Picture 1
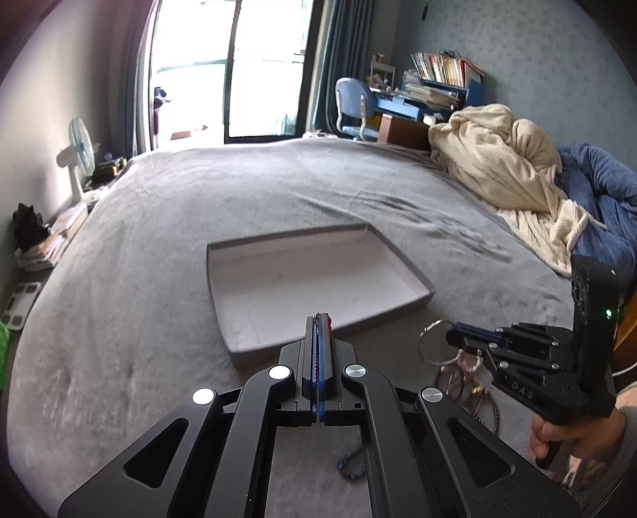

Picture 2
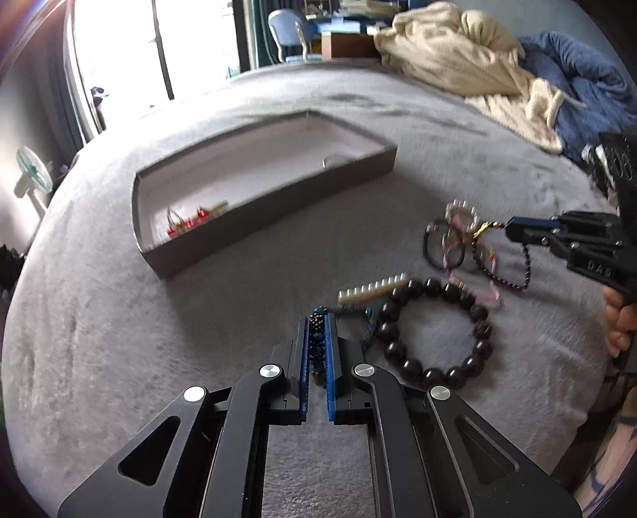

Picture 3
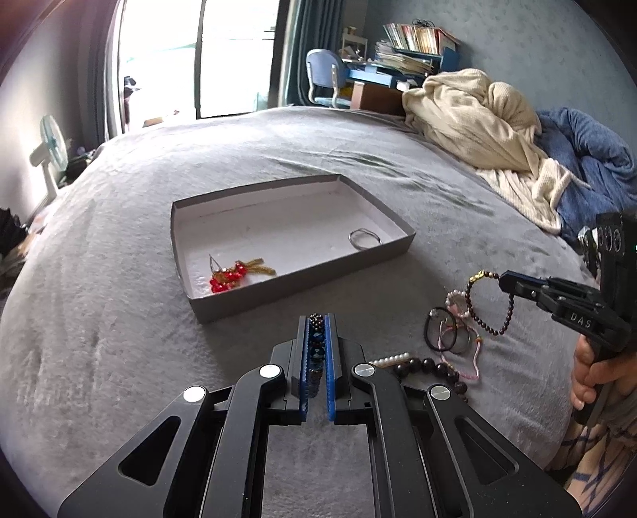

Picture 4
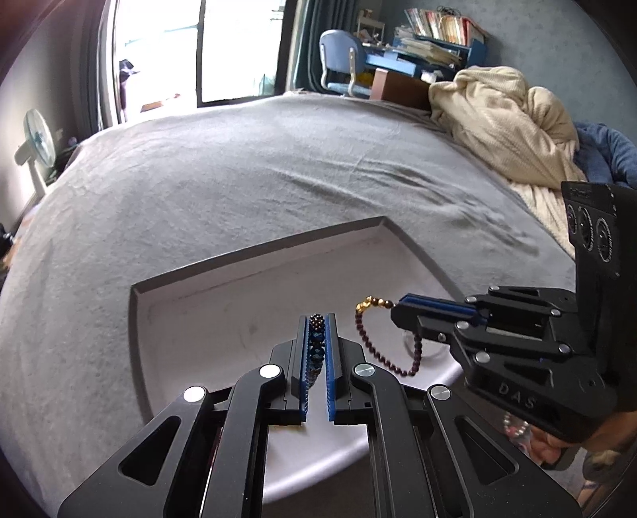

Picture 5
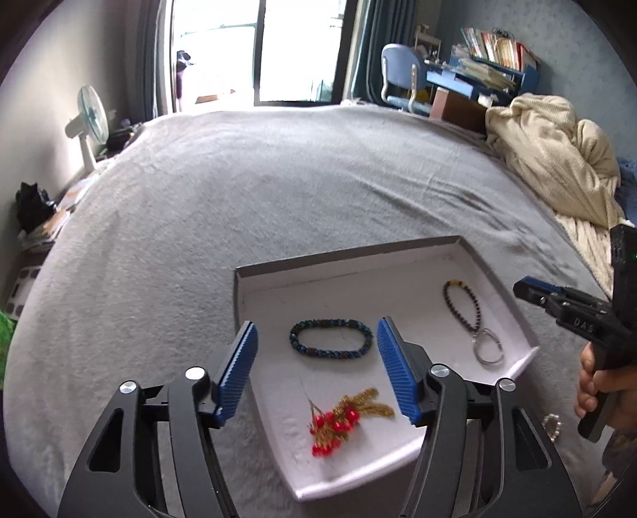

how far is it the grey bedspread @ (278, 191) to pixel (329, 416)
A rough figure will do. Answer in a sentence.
The distance is about 31 cm.

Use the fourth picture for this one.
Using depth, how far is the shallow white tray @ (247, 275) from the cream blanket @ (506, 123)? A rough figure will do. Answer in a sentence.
That's roughly 99 cm.

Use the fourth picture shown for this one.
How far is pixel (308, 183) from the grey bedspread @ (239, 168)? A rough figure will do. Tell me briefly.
Somewhere around 13 cm.

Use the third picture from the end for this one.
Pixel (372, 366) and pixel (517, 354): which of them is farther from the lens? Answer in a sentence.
Pixel (517, 354) is farther.

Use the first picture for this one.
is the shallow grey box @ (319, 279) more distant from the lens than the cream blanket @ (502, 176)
no

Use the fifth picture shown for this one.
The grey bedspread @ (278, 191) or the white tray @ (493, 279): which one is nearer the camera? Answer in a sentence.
It looks like the white tray is nearer.

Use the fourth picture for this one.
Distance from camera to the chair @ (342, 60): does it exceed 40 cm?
yes

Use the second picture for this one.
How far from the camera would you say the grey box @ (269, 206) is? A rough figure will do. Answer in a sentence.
It's roughly 21 cm from the lens.

